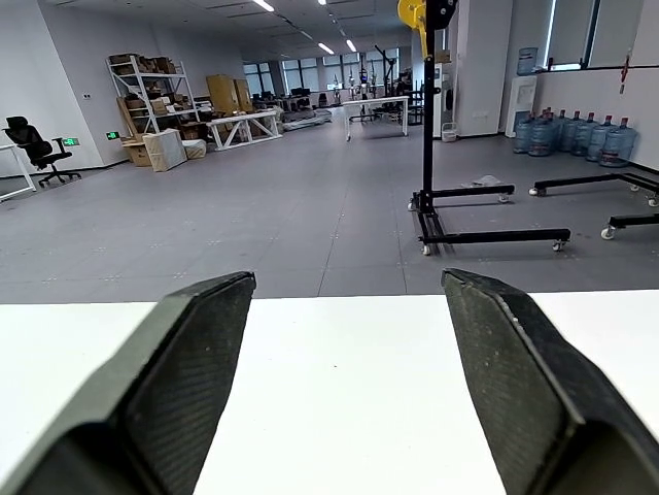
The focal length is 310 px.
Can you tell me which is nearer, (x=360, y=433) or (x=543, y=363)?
(x=543, y=363)

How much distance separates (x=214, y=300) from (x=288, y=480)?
239 millimetres

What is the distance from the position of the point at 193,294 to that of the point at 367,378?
0.29 meters

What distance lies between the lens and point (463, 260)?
1893mm

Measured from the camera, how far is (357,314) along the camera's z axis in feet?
1.37

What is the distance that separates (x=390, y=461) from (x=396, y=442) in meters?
0.02

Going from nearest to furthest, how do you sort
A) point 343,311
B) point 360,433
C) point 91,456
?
point 91,456
point 360,433
point 343,311

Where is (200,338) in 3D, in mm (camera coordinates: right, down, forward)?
(-31, 17, 69)

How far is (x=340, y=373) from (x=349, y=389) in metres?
0.02

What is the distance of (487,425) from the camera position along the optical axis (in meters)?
0.07

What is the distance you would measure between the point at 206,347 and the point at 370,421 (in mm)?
255

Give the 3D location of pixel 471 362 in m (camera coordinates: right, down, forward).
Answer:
(0.034, 0.026, 0.082)

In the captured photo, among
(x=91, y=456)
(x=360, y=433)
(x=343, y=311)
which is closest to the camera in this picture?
(x=91, y=456)

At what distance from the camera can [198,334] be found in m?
0.07

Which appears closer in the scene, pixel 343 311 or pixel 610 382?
pixel 610 382

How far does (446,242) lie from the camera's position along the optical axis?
77.14 inches

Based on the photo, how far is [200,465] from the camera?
7.1 centimetres

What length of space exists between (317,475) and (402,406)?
3.74 inches

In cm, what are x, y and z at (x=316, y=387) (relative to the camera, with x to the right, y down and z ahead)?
(-2.6, 13.0, 32.3)

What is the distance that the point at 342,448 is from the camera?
0.874 feet

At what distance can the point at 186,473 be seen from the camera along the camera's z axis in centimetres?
6.6

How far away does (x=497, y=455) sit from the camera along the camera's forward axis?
0.07m
